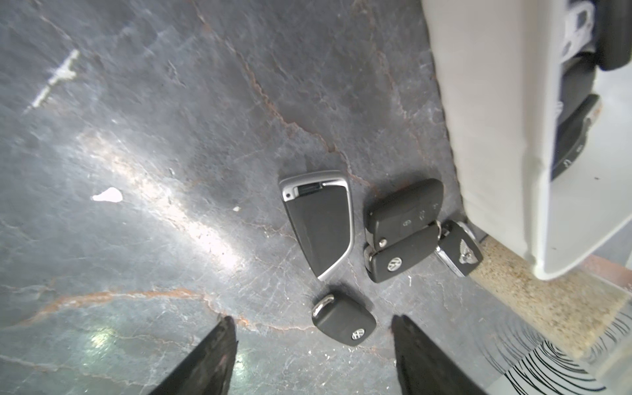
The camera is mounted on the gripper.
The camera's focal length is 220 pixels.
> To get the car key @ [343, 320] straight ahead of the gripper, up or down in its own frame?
down
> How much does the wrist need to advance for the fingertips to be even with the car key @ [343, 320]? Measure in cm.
5.5 cm
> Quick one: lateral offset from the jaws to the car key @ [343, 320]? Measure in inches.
right 1.0 in
